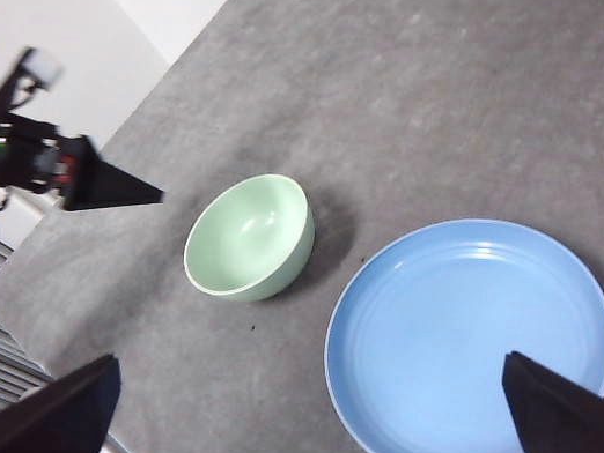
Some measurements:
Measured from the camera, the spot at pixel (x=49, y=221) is thirty-one inches away.
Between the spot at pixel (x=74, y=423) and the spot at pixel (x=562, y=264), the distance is fourteen inches.
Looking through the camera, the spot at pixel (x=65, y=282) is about twenty-seven inches away.
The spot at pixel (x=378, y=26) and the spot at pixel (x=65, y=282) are twenty inches apart.
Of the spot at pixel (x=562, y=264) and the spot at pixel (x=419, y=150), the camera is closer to the spot at pixel (x=562, y=264).
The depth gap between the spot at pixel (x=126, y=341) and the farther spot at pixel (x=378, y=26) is four inches.
